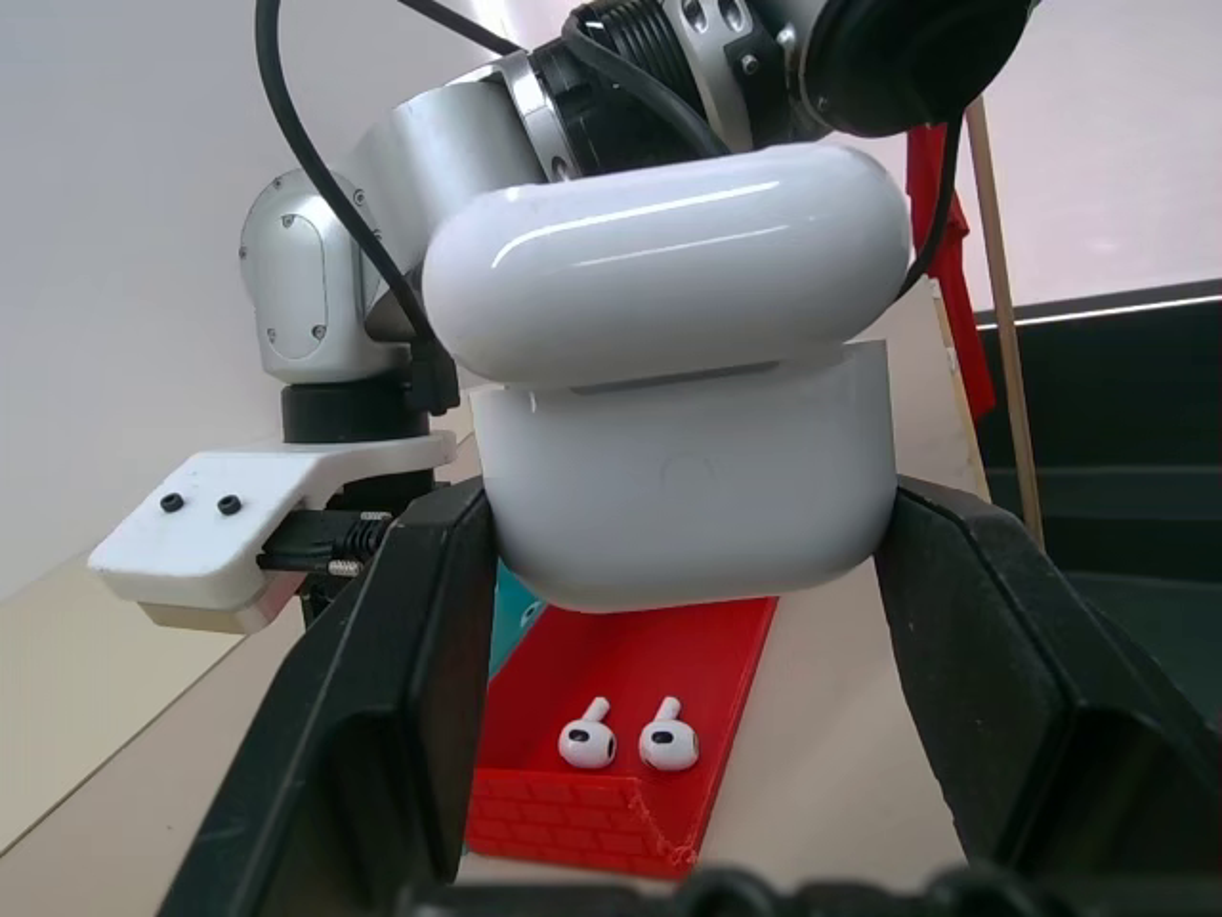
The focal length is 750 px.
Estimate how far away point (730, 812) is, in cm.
20.7
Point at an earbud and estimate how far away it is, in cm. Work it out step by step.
Pixel: (587, 744)
Edges: (577, 720), (611, 757)
Apparent span = sqrt((611 - 577)^2 + (757 - 720)^2) = 50 px
Actual span ≈ 1.6 cm
Distance from the camera = focal length * actual span / apparent span = 750 * 1.6 / 50 = 24.0 cm
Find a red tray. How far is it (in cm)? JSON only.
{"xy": [625, 816], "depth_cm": 19.1}
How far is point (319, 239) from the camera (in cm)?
22.4
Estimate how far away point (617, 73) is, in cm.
20.5
